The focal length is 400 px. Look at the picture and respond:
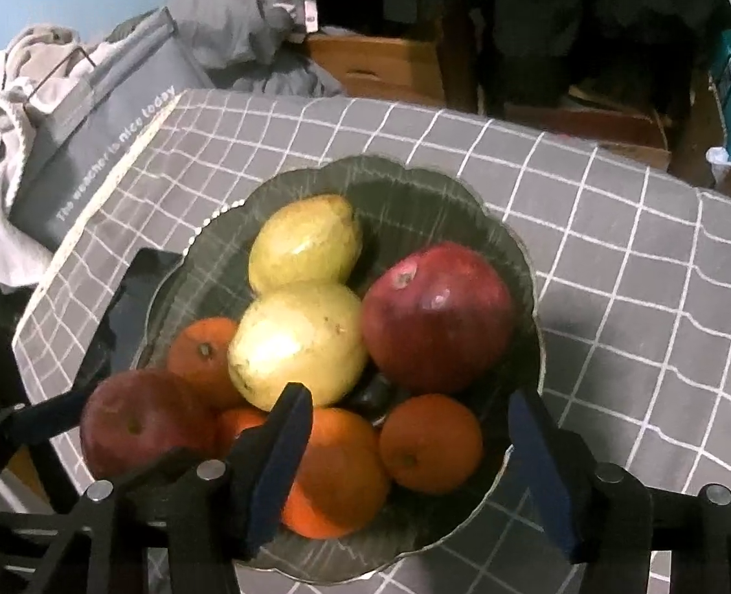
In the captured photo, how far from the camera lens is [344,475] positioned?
0.516 feet

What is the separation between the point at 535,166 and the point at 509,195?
2.7 cm

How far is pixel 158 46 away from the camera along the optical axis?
0.393 metres

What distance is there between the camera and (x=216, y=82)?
65.6 centimetres

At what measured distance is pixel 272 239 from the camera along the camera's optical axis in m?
0.225

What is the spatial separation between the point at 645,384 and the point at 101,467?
0.853 feet

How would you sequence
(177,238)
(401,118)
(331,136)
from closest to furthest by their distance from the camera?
(401,118), (331,136), (177,238)

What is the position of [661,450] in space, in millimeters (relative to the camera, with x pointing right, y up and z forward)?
(137, -74, 139)

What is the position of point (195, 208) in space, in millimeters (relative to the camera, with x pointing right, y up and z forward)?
(-163, 83, 351)

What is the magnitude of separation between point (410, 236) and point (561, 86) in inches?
23.05

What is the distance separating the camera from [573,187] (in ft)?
0.722

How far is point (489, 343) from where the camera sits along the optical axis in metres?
0.160

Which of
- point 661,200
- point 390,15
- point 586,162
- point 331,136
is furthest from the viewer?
point 390,15

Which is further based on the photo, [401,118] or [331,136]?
[331,136]

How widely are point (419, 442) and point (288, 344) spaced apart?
0.238ft

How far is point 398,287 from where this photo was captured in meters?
0.173

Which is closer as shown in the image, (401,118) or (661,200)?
(661,200)

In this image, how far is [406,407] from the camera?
0.164 m

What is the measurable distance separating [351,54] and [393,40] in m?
0.118

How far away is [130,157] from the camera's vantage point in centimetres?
41.3

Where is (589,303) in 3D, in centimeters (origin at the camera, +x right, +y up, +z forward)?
(12.3, -0.4, 19.5)

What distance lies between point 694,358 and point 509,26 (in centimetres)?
39.7

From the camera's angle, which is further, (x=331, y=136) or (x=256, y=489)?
(x=331, y=136)
